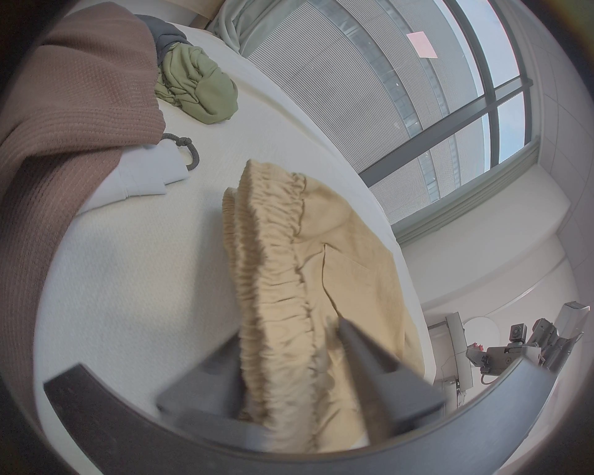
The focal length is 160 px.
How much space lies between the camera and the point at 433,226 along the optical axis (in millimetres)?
1526

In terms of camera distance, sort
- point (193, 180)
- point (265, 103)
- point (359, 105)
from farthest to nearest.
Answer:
point (359, 105) → point (265, 103) → point (193, 180)

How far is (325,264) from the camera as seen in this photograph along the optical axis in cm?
12.0

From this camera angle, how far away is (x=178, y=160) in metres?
0.09

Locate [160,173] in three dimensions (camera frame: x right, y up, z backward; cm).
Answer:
(-8.3, 3.9, -7.5)

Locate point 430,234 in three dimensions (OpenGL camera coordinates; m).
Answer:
(1.670, 0.040, -1.651)

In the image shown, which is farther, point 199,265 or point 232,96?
point 232,96

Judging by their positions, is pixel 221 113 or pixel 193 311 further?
pixel 221 113

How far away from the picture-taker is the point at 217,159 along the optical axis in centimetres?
12.3

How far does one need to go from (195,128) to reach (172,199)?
90mm

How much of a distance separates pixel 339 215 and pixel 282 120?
0.33 m

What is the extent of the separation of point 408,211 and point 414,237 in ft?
1.12

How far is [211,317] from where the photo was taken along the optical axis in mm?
70

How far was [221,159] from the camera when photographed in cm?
12.6

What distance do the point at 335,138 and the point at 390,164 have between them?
1.725 ft

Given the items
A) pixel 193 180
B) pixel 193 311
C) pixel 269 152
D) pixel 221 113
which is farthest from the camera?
pixel 269 152

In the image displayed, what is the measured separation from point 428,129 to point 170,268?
1.76 metres

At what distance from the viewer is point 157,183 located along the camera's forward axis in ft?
0.24

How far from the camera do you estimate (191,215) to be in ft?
0.28

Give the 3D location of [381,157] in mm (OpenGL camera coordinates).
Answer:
(749, 717, -1231)

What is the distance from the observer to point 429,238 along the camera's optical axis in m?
1.65

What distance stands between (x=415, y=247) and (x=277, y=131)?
7.083 feet

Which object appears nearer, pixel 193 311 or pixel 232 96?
pixel 193 311
